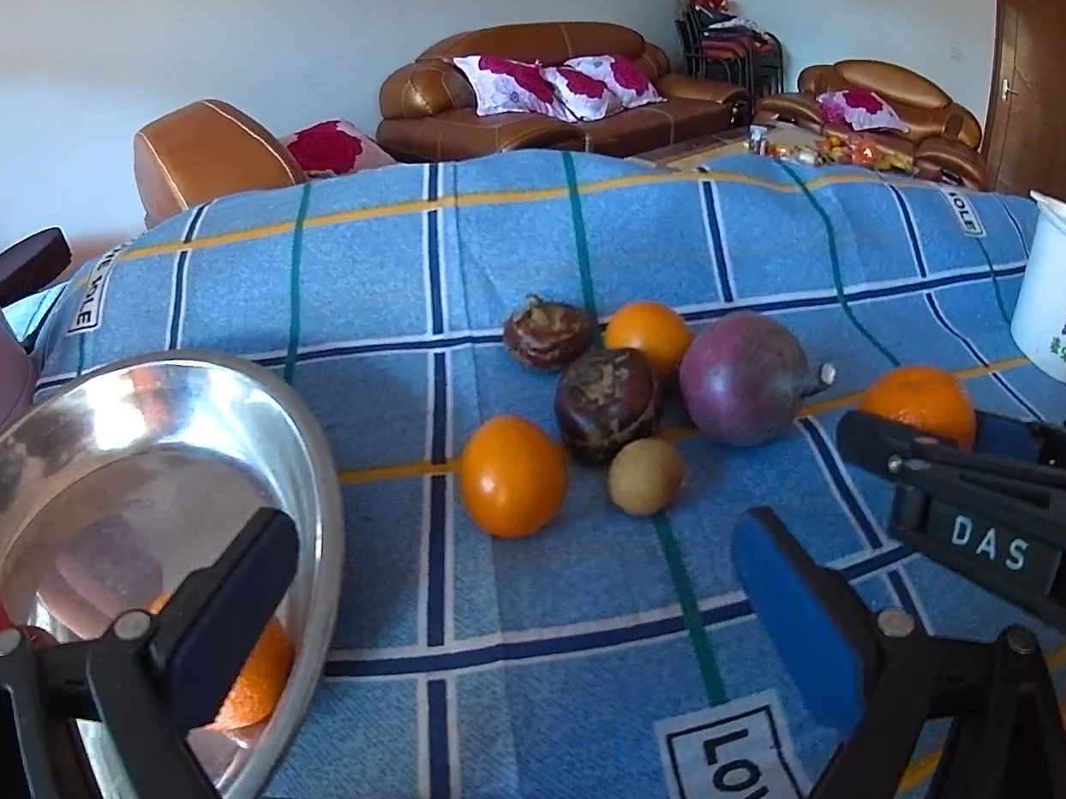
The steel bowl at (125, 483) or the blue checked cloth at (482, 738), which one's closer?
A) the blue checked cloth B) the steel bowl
A)
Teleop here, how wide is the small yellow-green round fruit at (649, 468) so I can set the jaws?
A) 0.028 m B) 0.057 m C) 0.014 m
A)
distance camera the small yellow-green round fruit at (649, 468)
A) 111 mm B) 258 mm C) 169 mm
C)
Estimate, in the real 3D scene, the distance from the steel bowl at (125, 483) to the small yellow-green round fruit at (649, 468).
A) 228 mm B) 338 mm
A)
